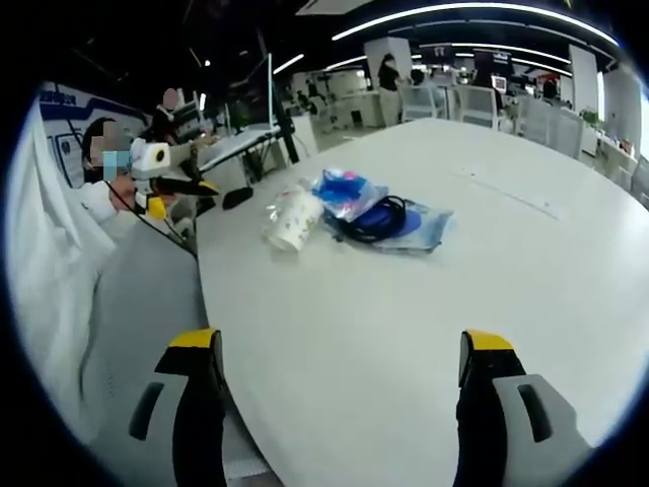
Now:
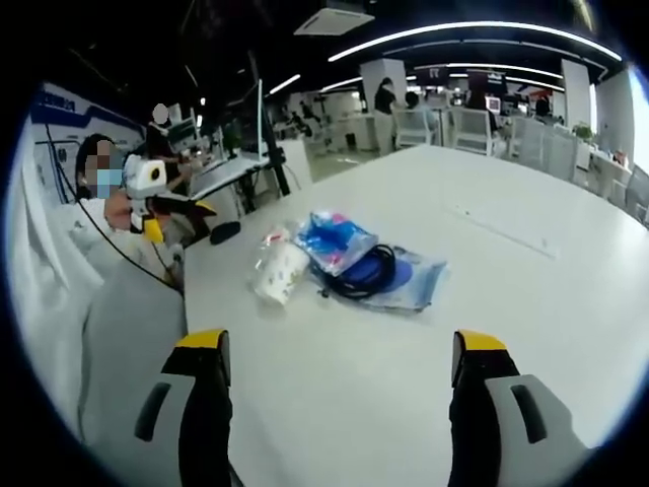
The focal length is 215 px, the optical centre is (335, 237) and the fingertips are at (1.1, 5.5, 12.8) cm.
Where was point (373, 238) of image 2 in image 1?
[384, 189]
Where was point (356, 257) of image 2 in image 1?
[368, 204]
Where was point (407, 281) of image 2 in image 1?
[416, 228]
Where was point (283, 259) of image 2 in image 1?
[299, 206]
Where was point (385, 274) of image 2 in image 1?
[396, 221]
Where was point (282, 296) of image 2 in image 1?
[297, 241]
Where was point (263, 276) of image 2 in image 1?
[278, 223]
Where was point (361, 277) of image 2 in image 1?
[373, 222]
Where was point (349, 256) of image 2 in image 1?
[361, 203]
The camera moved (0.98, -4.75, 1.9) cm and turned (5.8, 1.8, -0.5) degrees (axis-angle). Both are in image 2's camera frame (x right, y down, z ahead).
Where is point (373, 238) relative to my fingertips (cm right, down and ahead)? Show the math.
Same point in image 1: (384, 189)
Lens distortion: too large to triangulate
Depth by eye ≈ 33.0 cm
Right of the camera ≈ 6.0 cm
Down from the camera ≈ 0.1 cm
Offset = (right, down, depth) − fingertips = (6.0, 0.1, 33.0) − (1.1, 5.5, 12.8) = (4.9, -5.4, 20.2) cm
Is that point where the fingertips would close? no
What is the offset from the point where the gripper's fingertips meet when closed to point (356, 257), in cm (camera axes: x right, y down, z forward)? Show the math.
Same point in image 1: (368, 204)
Lens distortion: small
Without the rotation = (368, 204) rotated by (-5.8, -1.8, 0.5) degrees = (361, 226)
Shift in y = 226 − 257 = -31 px
Pixels from centre = 226 − 237 = -11 px
Depth = (focal length × move down − pixels from centre × move ahead) / shift = (215 × (-4.75) − (-11) × 1.9) / (-31) = (-1021.25 − (-20.9)) / (-31) = -1000.35 / (-31) = 32.3 cm
Right of the camera = (x − centre x) × depth / focal length = (356 − 335) × 32.3 / 215 = 3.2 cm
Down from the camera = (y − centre y) × depth / focal length = (257 − 237) × 32.3 / 215 = 3.0 cm
Offset = (right, down, depth) − fingertips = (3.2, 3.0, 32.3) − (1.1, 5.5, 12.8) = (2.1, -2.5, 19.5) cm
Is that point where the fingertips would close? no
